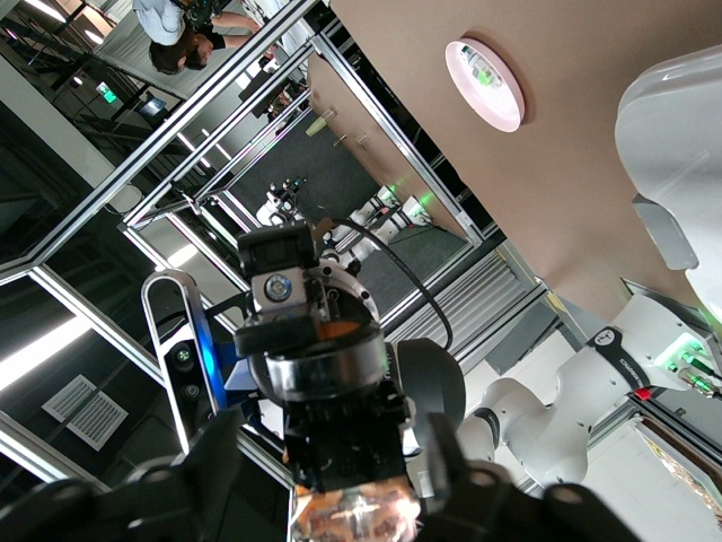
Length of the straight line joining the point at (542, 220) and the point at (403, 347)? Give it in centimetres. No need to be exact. Around 74 centimetres.
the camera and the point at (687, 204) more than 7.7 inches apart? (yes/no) yes
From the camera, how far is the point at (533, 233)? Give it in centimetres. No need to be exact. Depth: 115 centimetres.
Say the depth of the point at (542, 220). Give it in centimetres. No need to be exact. Somewhere near 103 centimetres.
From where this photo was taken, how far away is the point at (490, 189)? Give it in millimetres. Depth: 1201 millimetres.
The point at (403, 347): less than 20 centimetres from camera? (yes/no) no
